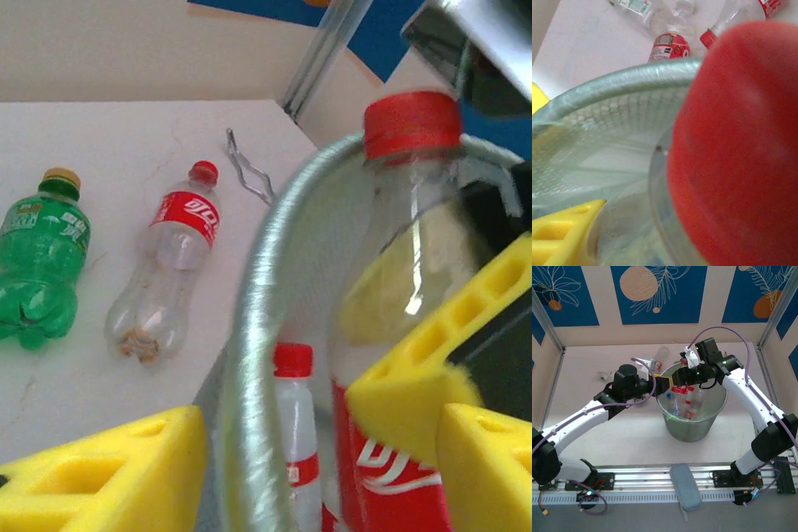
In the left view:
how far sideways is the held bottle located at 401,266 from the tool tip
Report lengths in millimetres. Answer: It comes to 23 millimetres right.
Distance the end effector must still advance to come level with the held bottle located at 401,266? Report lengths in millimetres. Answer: Roughly 43 millimetres.
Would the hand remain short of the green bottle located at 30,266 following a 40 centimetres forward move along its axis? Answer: No
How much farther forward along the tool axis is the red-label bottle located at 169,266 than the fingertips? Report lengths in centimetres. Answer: 26.1 centimetres along the approach axis.
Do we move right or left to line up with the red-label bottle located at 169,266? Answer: Easy: left.
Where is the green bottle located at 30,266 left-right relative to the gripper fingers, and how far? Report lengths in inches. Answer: It's 7.9 inches left.
